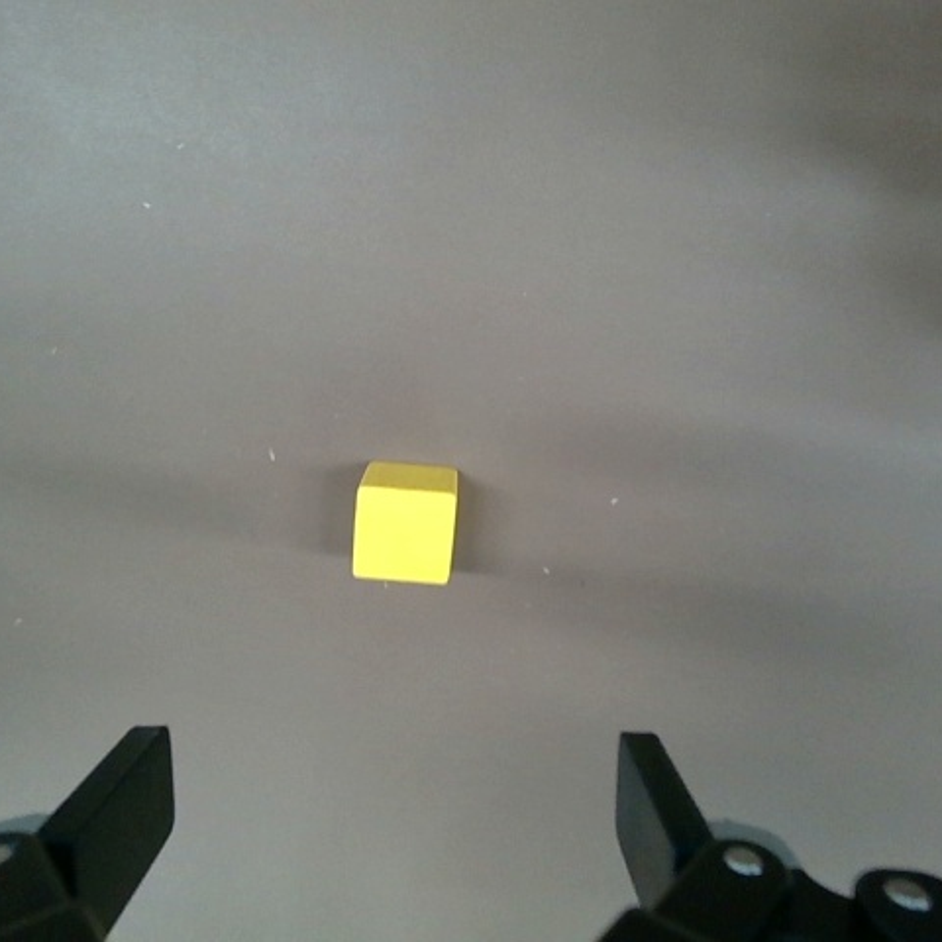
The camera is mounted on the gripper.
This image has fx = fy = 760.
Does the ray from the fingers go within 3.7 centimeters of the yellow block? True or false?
True.
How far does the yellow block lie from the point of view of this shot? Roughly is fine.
38 centimeters.
